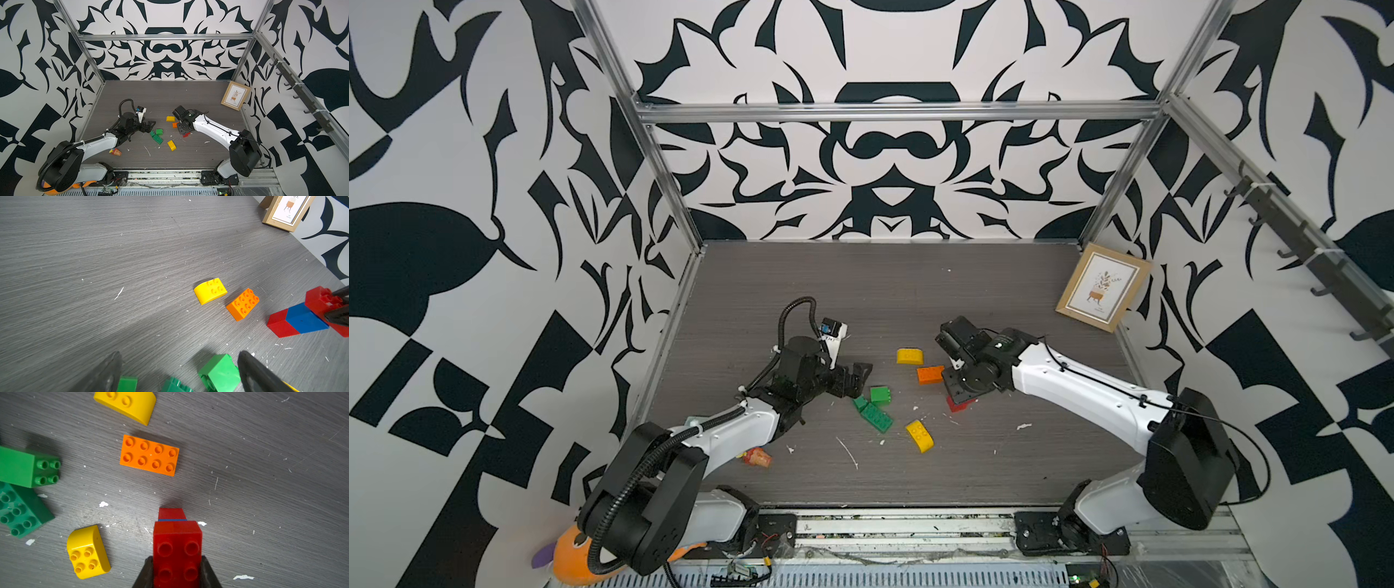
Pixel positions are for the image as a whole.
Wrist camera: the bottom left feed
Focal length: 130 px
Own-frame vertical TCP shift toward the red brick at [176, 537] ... up
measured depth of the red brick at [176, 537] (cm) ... 8
